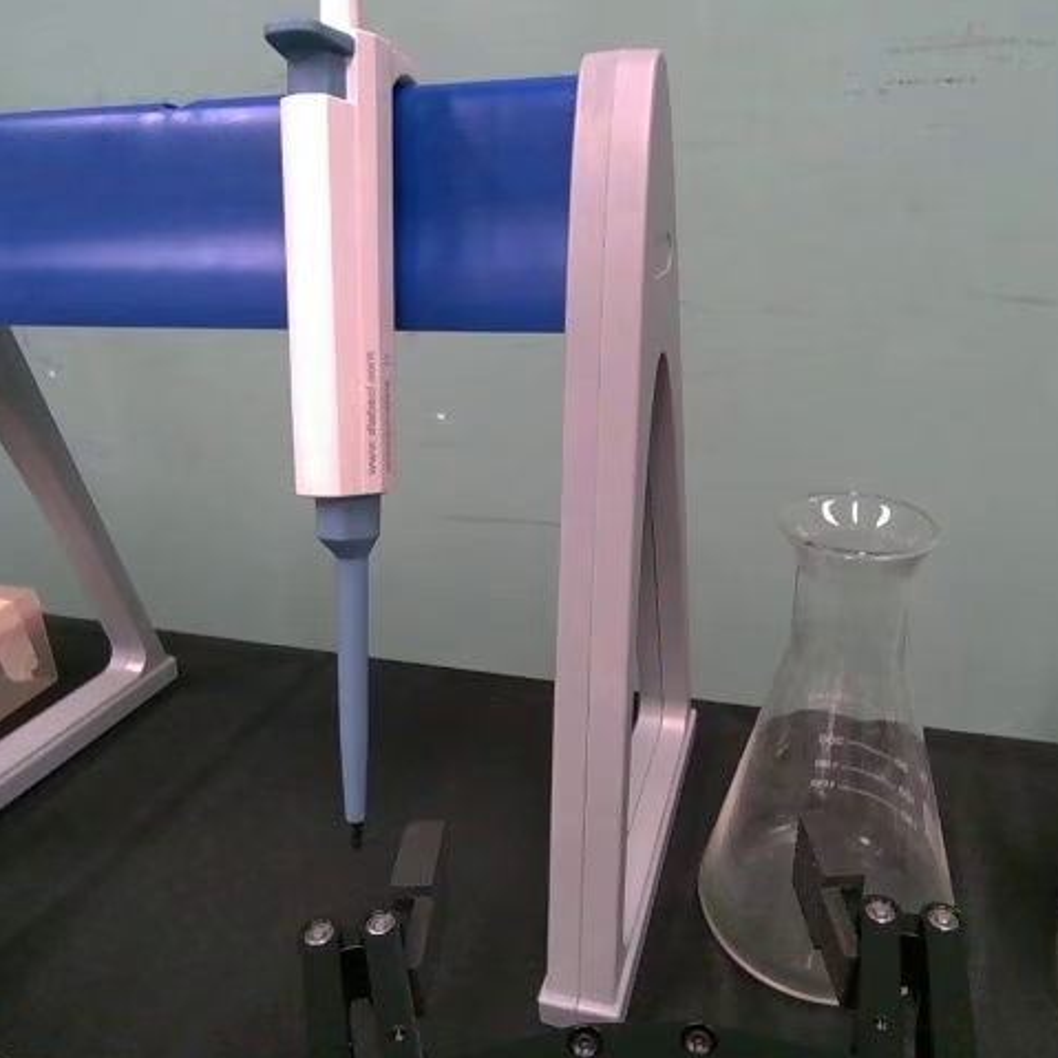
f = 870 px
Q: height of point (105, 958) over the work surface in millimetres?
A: It's 0 mm up.
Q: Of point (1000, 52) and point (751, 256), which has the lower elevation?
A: Point (751, 256) is lower.
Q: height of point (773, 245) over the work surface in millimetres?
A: It's 187 mm up.
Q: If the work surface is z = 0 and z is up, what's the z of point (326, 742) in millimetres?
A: Its height is 0 mm.
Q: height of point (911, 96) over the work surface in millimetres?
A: It's 272 mm up.
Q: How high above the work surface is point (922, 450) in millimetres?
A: Its height is 51 mm.
